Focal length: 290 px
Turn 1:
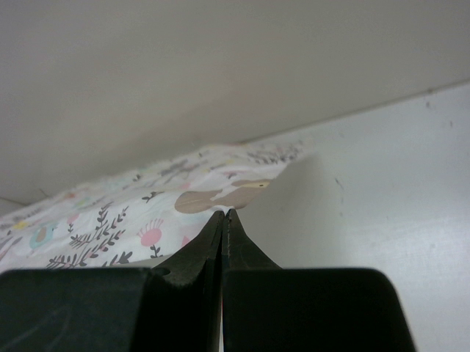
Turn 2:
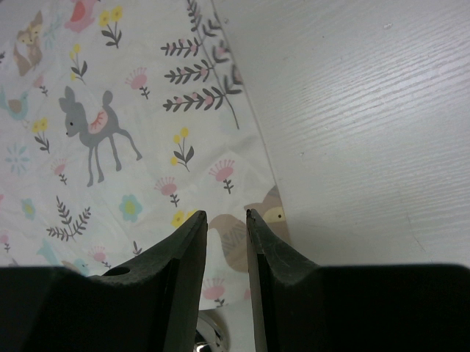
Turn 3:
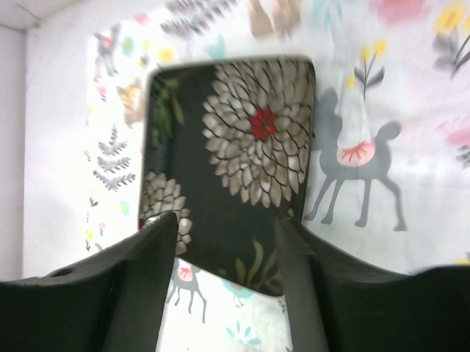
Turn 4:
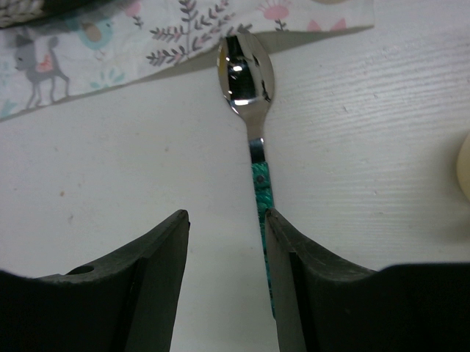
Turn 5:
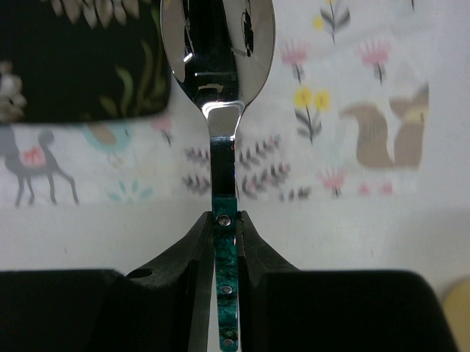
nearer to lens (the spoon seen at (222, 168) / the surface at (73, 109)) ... the spoon seen at (222, 168)
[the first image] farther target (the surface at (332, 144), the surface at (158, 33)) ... the surface at (332, 144)
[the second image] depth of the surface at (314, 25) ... 20.0 centimetres
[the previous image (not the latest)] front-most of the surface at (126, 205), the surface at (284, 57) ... the surface at (284, 57)
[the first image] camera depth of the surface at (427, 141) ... 41.5 centimetres
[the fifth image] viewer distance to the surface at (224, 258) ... 12.4 centimetres
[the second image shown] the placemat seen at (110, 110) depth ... 27.4 centimetres
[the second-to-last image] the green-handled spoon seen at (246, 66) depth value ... 20.4 centimetres
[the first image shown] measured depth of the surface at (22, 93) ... 43.7 centimetres
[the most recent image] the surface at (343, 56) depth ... 20.5 centimetres
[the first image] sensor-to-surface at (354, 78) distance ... 41.5 centimetres
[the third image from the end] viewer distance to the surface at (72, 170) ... 48.3 centimetres
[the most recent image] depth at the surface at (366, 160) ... 22.3 centimetres
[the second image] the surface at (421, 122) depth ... 17.9 centimetres
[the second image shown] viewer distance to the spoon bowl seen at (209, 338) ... 23.1 centimetres
